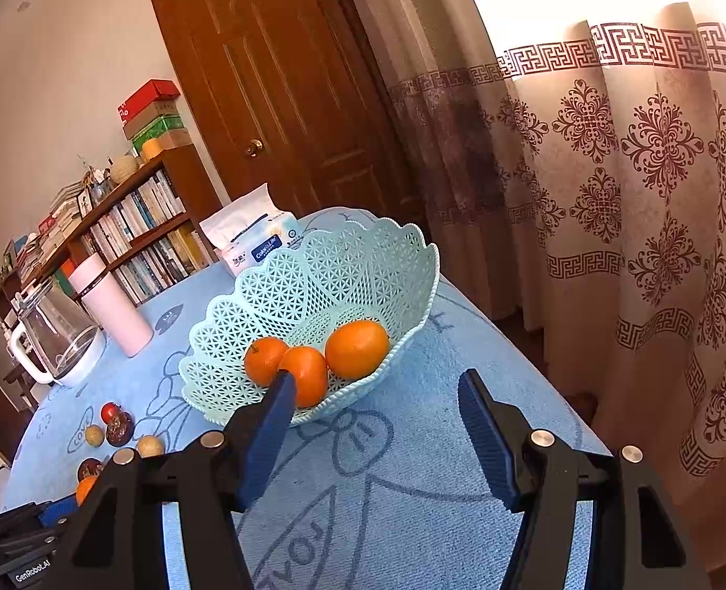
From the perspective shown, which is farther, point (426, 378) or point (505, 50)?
point (505, 50)

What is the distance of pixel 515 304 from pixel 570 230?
55.5cm

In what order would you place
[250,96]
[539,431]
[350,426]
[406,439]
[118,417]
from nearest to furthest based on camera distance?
[539,431], [406,439], [350,426], [118,417], [250,96]

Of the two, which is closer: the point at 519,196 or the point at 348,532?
the point at 348,532

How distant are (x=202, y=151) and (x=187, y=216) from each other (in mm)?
323

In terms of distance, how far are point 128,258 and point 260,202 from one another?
115.3 centimetres

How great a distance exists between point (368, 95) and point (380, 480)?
1.283 m

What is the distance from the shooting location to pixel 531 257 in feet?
2.746

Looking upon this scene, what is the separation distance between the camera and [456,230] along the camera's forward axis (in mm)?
938

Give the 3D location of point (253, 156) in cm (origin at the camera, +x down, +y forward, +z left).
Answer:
(-57.0, 120.0, 45.7)

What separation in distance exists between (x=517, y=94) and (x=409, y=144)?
21.93 inches

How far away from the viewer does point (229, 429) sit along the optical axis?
8.3cm

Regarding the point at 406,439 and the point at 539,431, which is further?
the point at 406,439

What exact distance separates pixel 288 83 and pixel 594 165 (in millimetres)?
1119

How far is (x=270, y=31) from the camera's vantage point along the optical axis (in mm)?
924

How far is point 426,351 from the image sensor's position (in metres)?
0.221

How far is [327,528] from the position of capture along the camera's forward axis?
0.445 ft

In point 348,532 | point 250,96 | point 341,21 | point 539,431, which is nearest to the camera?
point 539,431

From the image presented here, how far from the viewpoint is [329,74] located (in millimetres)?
1042

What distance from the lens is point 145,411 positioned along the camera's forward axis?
0.911 feet

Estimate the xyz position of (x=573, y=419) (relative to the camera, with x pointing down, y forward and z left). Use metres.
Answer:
(0.067, 0.137, -0.112)

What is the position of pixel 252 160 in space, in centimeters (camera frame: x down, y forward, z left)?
(-55.9, 120.7, 46.5)

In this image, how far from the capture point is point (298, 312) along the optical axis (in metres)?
0.308
